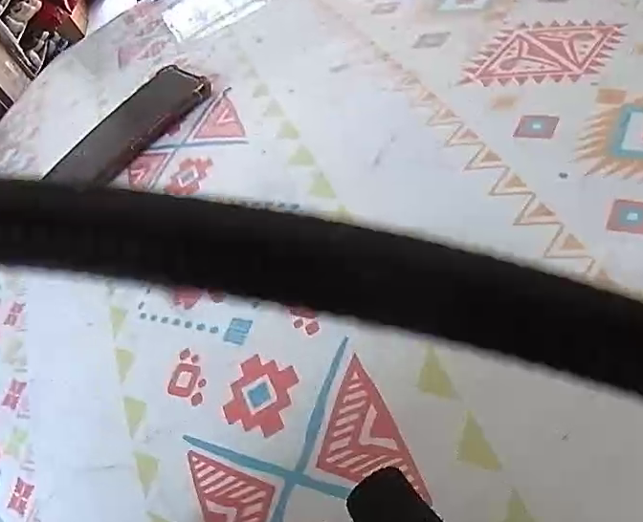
please estimate depth for the spot at pixel (11, 500)
Use a full sentence. The spot at pixel (11, 500) appears at a camera distance of 250 mm.
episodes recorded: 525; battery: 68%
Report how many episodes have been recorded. 525 episodes
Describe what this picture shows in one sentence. A dark, phone-like object lies on a white surface printed with colourful geometric patterns, with a blurry black band crossing the view and a cluttered area in the top left corner.
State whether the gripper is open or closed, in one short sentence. It isn't clear from this view whether the gripper is open or closed.
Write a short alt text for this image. Black band across a view of a patterned white surface with a dark, flat object on it.
